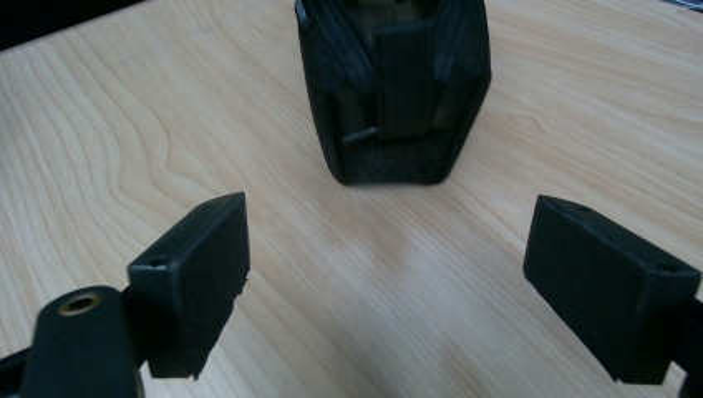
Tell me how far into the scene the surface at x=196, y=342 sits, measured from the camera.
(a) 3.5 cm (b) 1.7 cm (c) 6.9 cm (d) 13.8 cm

(c) 6.9 cm

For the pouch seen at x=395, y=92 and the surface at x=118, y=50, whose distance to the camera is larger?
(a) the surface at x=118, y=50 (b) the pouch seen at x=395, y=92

(a) the surface at x=118, y=50

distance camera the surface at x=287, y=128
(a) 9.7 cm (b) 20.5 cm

(b) 20.5 cm

